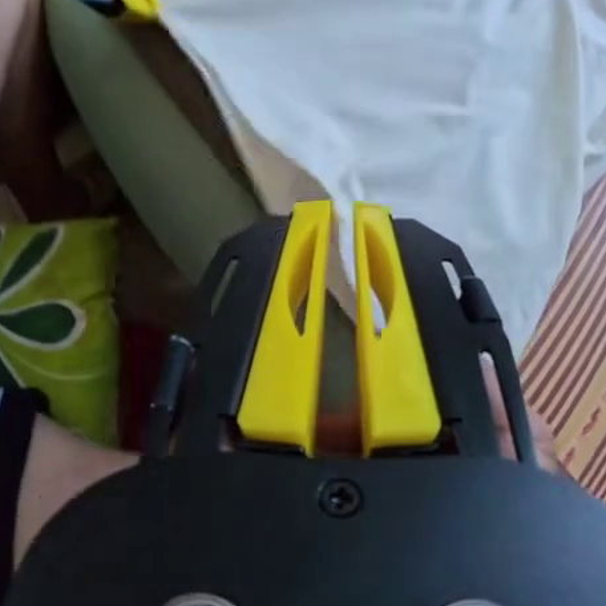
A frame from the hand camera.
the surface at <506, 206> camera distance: 24 centimetres.
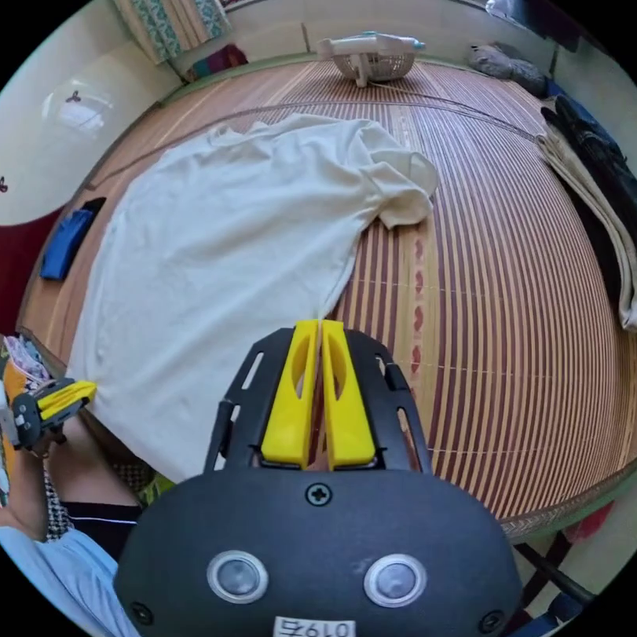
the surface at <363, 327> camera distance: 22 centimetres.
